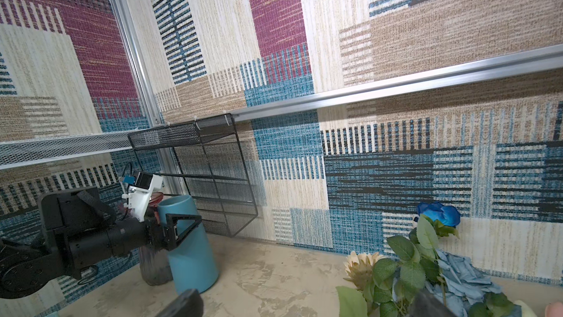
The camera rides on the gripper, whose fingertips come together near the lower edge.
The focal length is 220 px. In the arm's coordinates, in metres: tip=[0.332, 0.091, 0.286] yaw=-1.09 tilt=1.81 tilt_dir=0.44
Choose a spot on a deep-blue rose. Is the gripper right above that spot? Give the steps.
Deep-blue rose: pixel (438, 212)
Going straight down, the gripper lands: below the picture
Offset right in the picture ≈ 0.241 m
Offset up in the picture ≈ 0.305 m
Picture right, in the arm's axes = (cos(yaw), sin(yaw)) = (cos(-1.09), sin(-1.09)) = (0.462, -0.887)
Picture up, in the arm's axes = (-sin(yaw), cos(yaw)) = (0.887, 0.462)
Move = offset right × picture right + offset up × picture up = 0.241 × (0.462, -0.887) + 0.305 × (0.887, 0.462) = (0.382, -0.073) m
Target = tip + move = (0.332, 0.091) + (0.382, -0.073) = (0.714, 0.018) m
Distance to move = √(0.382² + (-0.073)²) = 0.389 m
Lined up (within 0.02 m)? 0.389 ≥ 0.02, so no
